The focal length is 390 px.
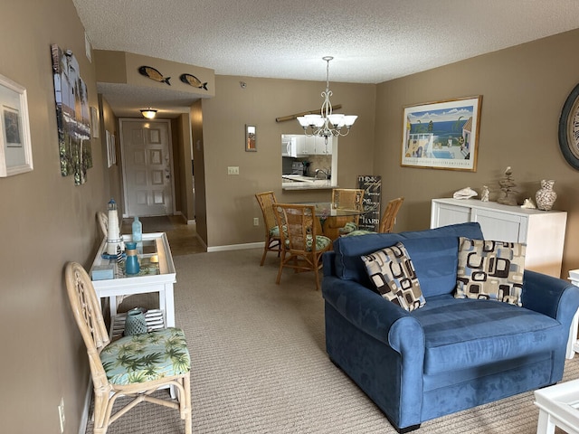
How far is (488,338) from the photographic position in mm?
2121

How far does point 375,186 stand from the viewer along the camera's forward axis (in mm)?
6398

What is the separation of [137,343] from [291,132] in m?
4.59

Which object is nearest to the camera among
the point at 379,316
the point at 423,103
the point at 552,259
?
the point at 379,316

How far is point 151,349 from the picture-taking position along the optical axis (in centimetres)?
192

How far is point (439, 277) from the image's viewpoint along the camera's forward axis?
272cm

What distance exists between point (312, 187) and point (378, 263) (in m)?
3.97

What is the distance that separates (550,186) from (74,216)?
12.8ft

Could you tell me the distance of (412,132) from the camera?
5.57m

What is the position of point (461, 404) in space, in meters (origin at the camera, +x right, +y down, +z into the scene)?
(0.95, 1.03, 2.17)

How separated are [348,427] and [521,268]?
1520mm

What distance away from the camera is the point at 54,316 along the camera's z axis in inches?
66.4

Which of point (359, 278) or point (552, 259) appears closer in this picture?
point (359, 278)

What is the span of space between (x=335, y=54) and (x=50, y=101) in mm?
3272

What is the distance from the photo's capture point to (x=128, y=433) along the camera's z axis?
6.76 feet

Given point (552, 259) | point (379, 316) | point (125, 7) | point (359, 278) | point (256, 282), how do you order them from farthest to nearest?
point (256, 282), point (552, 259), point (125, 7), point (359, 278), point (379, 316)

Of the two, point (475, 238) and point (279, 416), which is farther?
point (475, 238)

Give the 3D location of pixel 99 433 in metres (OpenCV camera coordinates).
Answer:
(-0.87, 0.99, 1.81)

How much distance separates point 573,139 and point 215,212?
432 cm

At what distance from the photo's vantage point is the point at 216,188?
18.9 ft

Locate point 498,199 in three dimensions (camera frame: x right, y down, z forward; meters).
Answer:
(2.23, -0.19, 4.19)

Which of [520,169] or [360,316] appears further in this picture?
[520,169]

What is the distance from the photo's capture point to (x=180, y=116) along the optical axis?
318 inches
